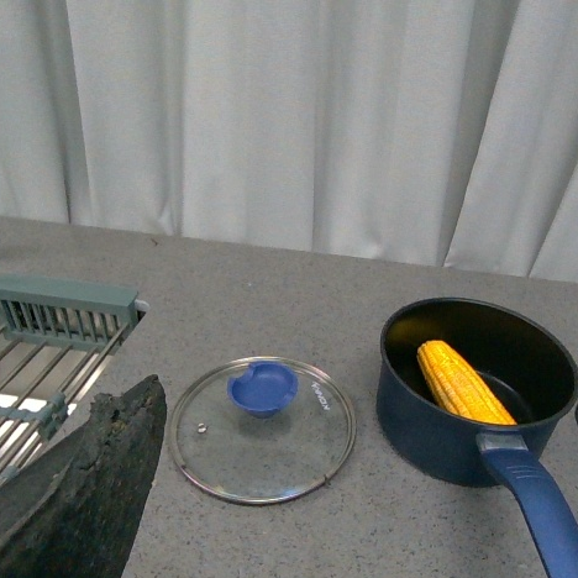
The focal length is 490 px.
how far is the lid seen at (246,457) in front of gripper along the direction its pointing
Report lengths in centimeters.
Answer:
~22.1 centimeters
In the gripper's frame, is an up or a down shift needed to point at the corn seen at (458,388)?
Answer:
Down
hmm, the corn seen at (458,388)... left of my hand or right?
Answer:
Right
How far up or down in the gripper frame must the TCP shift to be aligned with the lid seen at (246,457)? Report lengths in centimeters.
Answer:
Down by 25.9 centimeters
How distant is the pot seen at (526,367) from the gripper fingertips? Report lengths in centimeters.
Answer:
~42.2 centimeters
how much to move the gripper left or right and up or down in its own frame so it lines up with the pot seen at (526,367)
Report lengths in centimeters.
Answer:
Right by 18.9 centimeters, down by 22.5 centimeters
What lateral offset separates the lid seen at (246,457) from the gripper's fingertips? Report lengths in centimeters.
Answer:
Left by 7.5 centimeters
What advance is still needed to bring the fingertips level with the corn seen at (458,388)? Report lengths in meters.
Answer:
~0.254 meters
